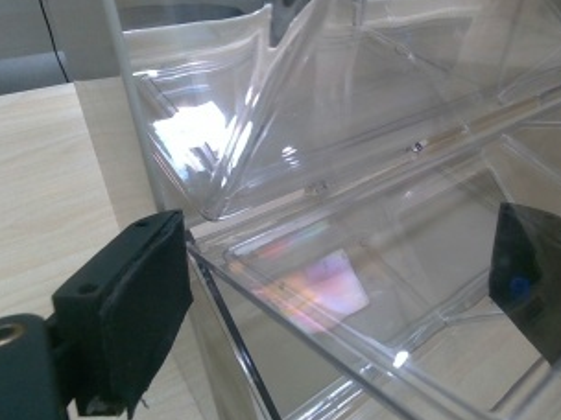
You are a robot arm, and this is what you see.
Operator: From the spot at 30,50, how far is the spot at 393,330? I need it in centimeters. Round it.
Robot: 146 centimeters
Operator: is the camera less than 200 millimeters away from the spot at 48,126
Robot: no
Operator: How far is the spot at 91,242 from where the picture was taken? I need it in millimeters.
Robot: 259 millimeters
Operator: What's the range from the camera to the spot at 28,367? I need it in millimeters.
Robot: 55 millimeters
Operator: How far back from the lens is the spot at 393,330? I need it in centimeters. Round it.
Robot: 23 centimeters
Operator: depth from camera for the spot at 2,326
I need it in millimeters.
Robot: 63 millimeters
